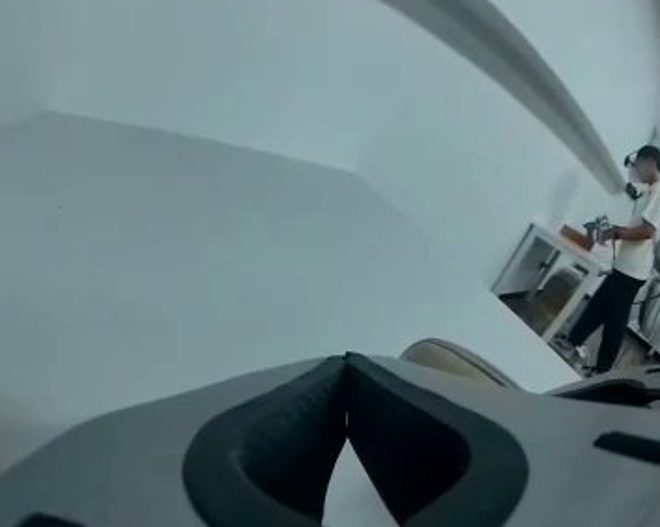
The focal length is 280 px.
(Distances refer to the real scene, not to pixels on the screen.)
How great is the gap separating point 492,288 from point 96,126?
259.3 centimetres

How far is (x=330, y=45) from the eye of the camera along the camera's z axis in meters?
0.710

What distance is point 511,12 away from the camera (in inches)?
25.74

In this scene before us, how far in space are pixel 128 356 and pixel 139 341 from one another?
0.019 metres

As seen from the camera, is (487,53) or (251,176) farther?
(487,53)

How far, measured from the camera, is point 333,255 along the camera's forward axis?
0.478 metres

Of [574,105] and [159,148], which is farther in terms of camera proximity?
[574,105]

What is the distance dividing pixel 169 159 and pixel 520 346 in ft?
2.568

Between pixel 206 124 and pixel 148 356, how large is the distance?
2.458 ft

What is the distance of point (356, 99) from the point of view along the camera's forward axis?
85.2cm

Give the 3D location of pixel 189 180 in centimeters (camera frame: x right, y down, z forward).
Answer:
(-28.1, -15.9, 51.4)

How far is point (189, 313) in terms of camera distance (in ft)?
0.926

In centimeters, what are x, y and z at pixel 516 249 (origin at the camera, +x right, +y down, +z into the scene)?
(145.3, -7.1, 196.8)

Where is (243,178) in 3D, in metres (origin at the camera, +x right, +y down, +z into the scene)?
(-0.200, -0.192, 0.616)

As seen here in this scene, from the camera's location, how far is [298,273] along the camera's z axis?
1.324 feet

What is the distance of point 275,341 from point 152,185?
1.238 ft

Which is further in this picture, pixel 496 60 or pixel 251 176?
pixel 496 60

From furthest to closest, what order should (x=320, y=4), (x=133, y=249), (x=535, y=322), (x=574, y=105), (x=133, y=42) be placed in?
(x=535, y=322)
(x=574, y=105)
(x=320, y=4)
(x=133, y=42)
(x=133, y=249)

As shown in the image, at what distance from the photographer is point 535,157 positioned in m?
1.401

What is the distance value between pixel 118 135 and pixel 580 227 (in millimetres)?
3626

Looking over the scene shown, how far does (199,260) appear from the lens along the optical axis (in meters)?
0.352

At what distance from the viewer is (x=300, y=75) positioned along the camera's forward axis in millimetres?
743

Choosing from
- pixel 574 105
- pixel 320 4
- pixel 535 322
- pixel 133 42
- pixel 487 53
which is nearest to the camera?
pixel 133 42
